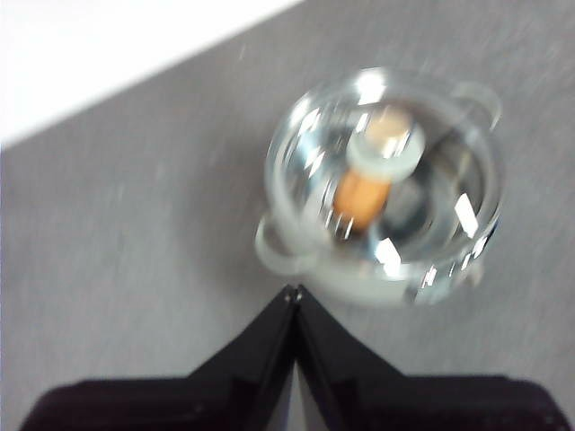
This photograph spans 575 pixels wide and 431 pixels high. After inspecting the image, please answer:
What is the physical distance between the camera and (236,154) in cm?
63.0

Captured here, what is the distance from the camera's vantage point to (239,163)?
24.53 inches

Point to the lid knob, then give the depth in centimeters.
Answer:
(386, 145), 36.4 centimeters

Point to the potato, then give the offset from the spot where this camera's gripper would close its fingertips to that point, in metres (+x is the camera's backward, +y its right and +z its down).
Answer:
(358, 200), offset (-0.291, 0.067, -0.043)

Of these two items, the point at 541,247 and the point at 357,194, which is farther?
the point at 541,247

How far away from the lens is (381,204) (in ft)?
1.449

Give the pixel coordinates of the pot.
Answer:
(386, 192)

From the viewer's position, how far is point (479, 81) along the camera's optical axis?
62.7 centimetres

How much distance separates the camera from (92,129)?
69.1 centimetres

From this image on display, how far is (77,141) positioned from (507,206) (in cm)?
66.6

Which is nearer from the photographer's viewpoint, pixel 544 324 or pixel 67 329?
pixel 544 324

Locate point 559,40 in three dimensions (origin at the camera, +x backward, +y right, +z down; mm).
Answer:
(-641, 416, -276)

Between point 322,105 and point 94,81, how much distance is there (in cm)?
44.5

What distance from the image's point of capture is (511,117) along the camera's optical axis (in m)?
0.593

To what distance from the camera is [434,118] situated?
462 mm

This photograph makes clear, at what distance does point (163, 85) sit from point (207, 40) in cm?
11.3

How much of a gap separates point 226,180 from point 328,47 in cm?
29.7

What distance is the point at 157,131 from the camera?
670 mm

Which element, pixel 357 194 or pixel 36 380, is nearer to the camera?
pixel 357 194

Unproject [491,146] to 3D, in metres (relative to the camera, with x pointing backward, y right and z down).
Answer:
(-0.423, 0.204, -0.072)
